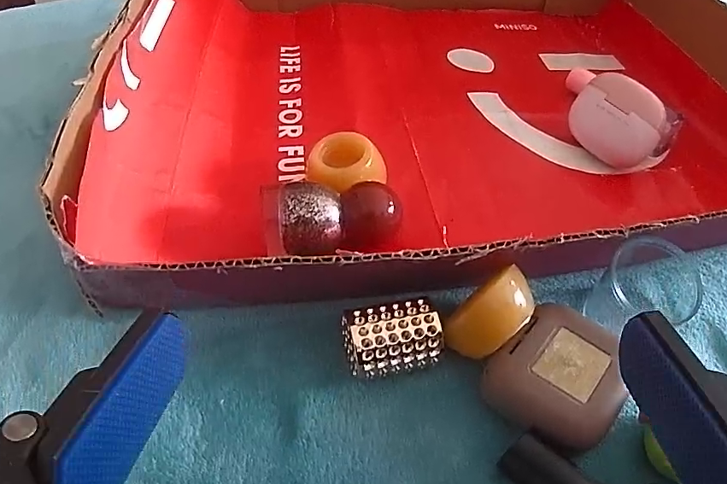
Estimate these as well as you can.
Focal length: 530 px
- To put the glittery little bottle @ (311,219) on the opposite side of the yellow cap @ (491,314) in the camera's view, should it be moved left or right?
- Right
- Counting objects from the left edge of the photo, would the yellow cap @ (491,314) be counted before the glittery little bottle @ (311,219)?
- No
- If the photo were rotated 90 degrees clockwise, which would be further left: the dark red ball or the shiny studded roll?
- The shiny studded roll
